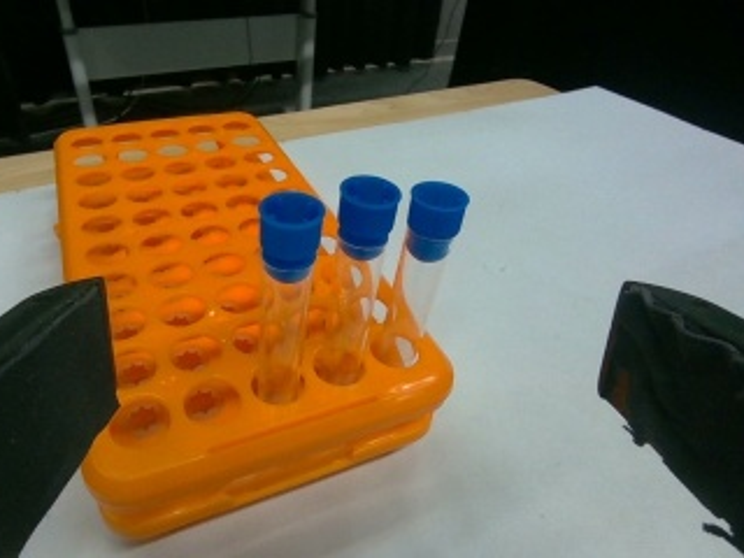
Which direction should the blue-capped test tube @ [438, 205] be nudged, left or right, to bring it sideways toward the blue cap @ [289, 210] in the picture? left
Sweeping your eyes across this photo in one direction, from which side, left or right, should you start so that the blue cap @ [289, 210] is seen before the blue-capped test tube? left
